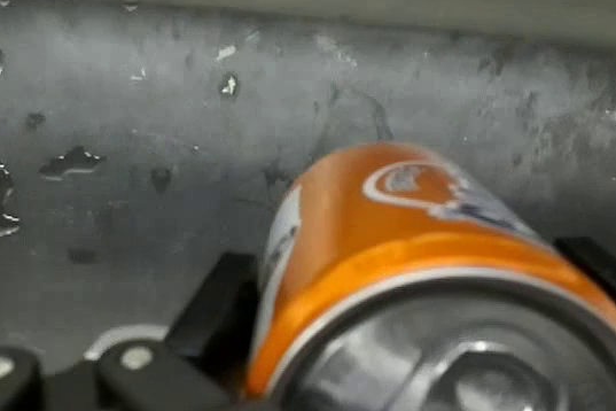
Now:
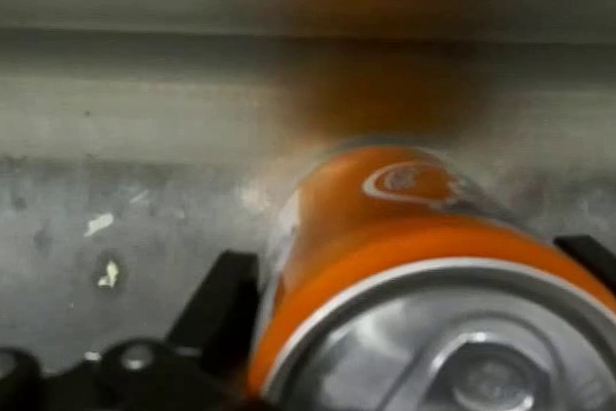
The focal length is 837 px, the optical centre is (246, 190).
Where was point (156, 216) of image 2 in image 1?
[262, 50]
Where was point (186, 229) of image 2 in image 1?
[280, 59]
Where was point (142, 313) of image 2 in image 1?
[249, 110]
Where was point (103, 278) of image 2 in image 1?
[226, 87]
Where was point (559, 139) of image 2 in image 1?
[526, 14]
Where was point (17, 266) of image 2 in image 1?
[172, 77]
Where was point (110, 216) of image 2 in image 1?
[233, 48]
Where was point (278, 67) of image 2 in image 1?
out of view
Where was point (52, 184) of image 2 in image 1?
[198, 24]
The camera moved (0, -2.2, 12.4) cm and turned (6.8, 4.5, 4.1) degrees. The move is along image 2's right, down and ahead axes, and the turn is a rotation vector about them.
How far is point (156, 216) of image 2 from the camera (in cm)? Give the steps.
Match in image 1: (262, 50)
Lens distortion: small
Corrected for the turn = (262, 50) rotated by (-6.8, -4.5, -4.1) degrees = (190, 152)
Shift in y = 152 - 216 = -64 px
Pixels from centre = 152 - 190 = -38 px
Depth = (focal length * move down - pixels from centre * move ahead) / shift = (837 * (-2.2) - (-38) * 12.4) / (-64) = (-1841.4 - (-471.2)) / (-64) = -1370.2 / (-64) = 21.4 cm
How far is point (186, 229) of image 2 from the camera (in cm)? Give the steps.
Match in image 1: (280, 59)
Lens distortion: small
Corrected for the turn = (280, 59) rotated by (-6.8, -4.5, -4.1) degrees = (208, 160)
Shift in y = 160 - 229 = -69 px
Pixels from centre = 160 - 190 = -30 px
Depth = (focal length * move down - pixels from centre * move ahead) / shift = (837 * (-2.2) - (-30) * 12.4) / (-69) = (-1841.4 - (-372)) / (-69) = -1469.4 / (-69) = 21.3 cm
